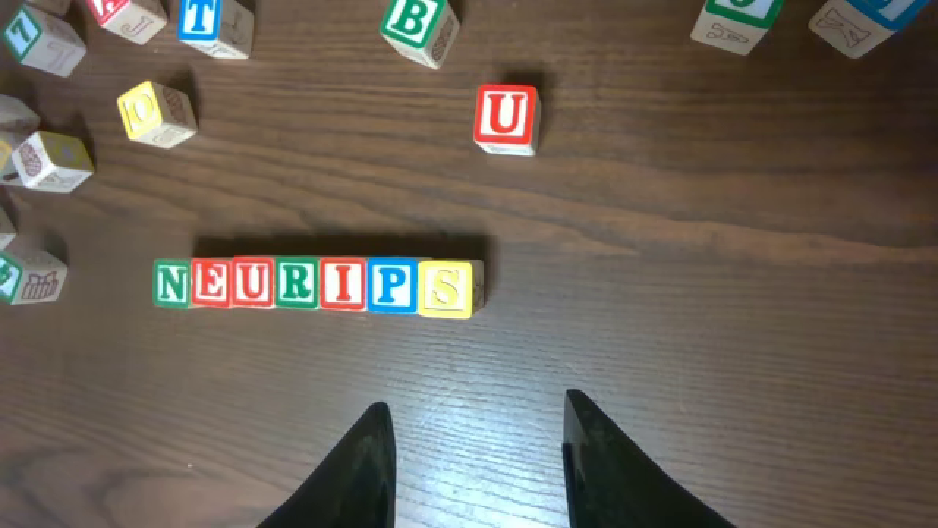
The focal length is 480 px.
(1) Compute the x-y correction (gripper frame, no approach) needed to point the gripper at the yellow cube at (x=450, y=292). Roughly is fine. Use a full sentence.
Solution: It's 1 cm to the left and 5 cm down in the gripper's frame.
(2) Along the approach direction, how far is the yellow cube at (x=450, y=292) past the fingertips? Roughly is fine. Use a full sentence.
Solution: Projected onto the approach axis, the distance from the fingertips to the yellow cube at (x=450, y=292) comes to 15 cm.
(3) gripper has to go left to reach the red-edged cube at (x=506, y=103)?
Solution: Nope.
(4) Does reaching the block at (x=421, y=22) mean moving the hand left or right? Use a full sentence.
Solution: Horizontally, the block at (x=421, y=22) is offset from the gripper to the left.
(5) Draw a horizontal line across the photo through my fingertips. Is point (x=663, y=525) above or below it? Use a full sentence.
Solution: In the photo, point (x=663, y=525) is below the fingertips.
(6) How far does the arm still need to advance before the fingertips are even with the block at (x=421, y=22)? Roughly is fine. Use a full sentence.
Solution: The axial distance from the jaws to the block at (x=421, y=22) is 21 cm.
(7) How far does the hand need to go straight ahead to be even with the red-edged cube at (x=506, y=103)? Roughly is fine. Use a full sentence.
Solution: The forward offset of the red-edged cube at (x=506, y=103) from the gripper's fingertips along the gripper's axis is 18 cm.
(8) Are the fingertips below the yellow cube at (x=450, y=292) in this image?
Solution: Yep.
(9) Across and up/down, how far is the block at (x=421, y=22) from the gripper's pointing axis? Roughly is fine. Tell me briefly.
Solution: It's 2 cm to the left and 8 cm up.
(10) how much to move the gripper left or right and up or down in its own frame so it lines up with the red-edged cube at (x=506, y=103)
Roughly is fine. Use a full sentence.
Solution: The gripper should go 2 cm to the right and 4 cm up.
